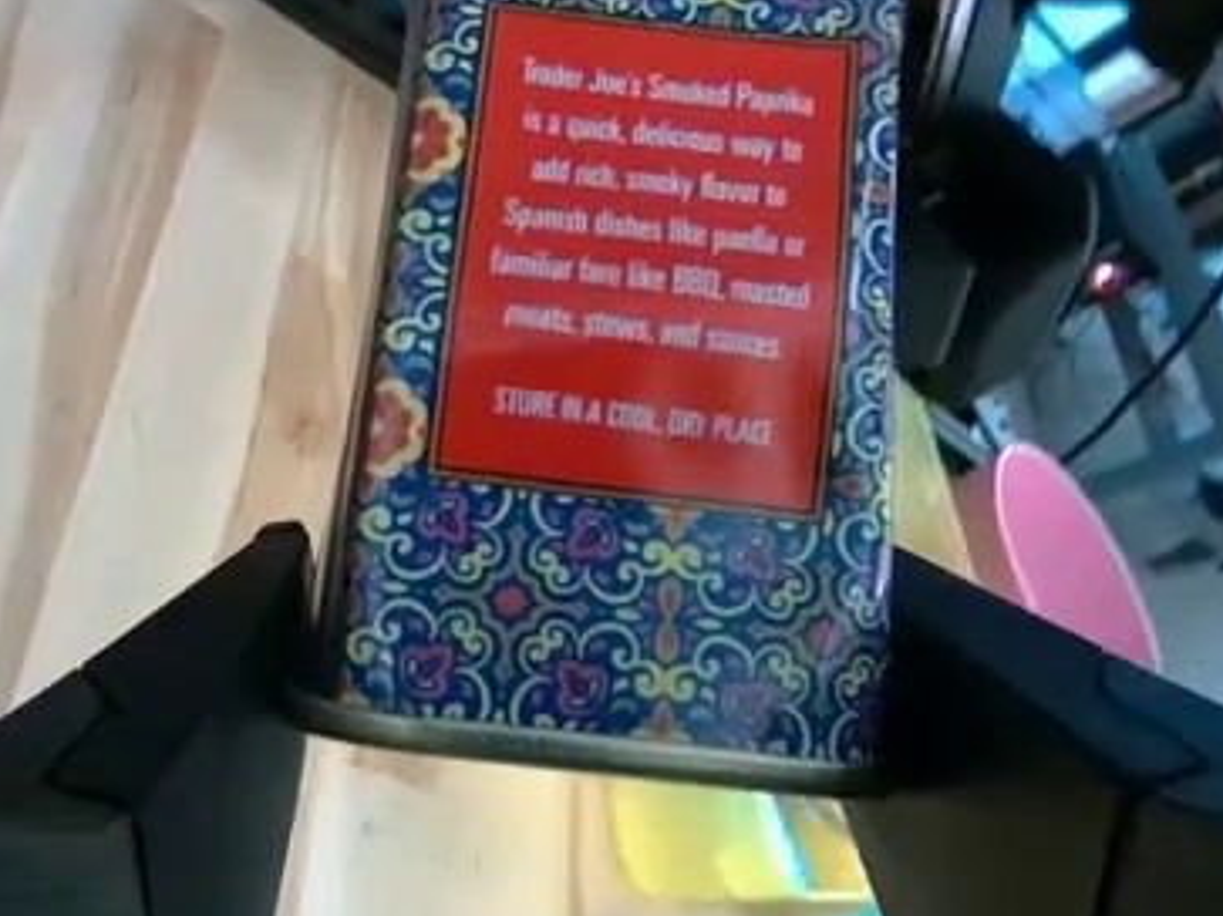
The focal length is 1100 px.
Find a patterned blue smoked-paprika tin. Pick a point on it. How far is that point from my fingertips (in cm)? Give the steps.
Where the fingertips would meet: pixel (582, 584), depth ≈ 10.9 cm
Patterned blue smoked-paprika tin: pixel (604, 594), depth ≈ 7.7 cm
Forward = object depth − fingertip depth = 7.7 − 10.9 = -3.2 cm
Right of the fingertips ≈ -0.2 cm
Down from the fingertips ≈ -0.5 cm
Total distance = √(forward² + right² + down²) = √((-3.2)² + (-0.2)² + (-0.5)²) = 3.2 cm
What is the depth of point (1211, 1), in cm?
12.6
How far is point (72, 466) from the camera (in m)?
0.30
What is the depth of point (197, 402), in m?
0.33
